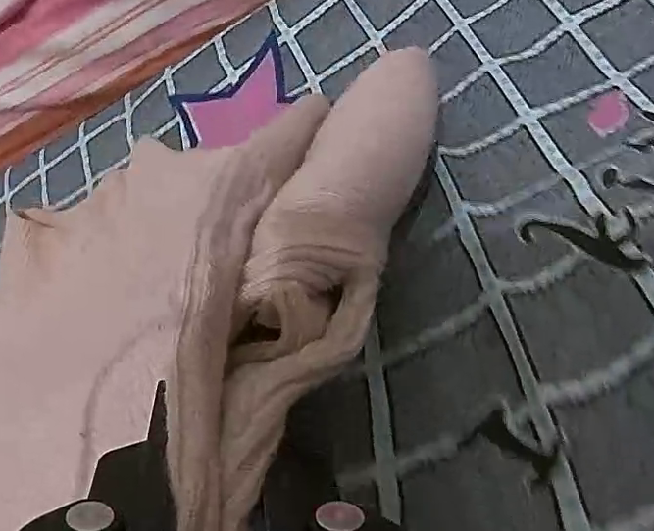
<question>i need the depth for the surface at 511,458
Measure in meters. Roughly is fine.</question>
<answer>0.14 m from the camera.</answer>
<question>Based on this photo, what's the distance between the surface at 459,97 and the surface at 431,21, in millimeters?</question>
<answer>roughly 63 mm</answer>
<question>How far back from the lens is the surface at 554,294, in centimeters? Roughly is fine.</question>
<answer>That's 16 cm.</answer>
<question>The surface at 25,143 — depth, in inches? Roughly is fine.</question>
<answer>The surface at 25,143 sits about 17 in away.</answer>
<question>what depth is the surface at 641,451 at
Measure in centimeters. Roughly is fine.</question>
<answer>Estimated at 12 cm.</answer>
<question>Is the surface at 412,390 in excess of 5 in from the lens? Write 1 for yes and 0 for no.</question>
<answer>1</answer>
